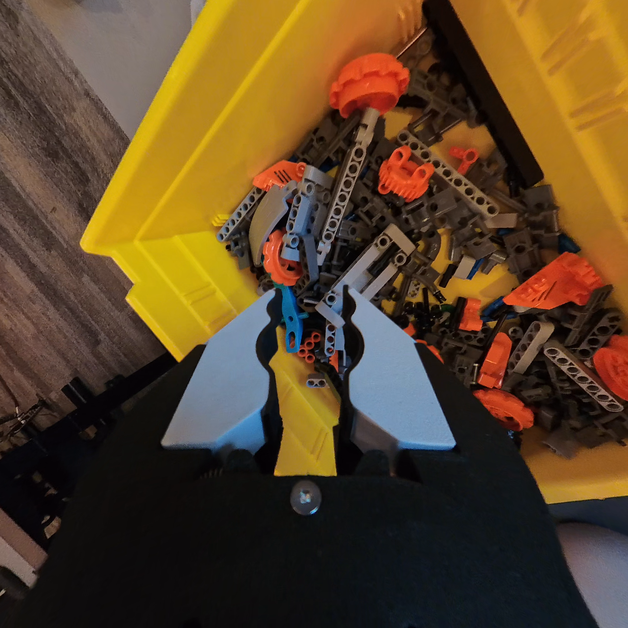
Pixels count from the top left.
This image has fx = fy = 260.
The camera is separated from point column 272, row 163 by 17 centimetres.
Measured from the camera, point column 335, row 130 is 16 centimetres away.
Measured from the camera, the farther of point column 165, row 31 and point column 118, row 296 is point column 118, row 296.
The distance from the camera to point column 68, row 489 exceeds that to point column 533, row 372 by 100 centimetres.
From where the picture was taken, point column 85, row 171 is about 113 centimetres away.
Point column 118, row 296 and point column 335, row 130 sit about 159 centimetres from each other.
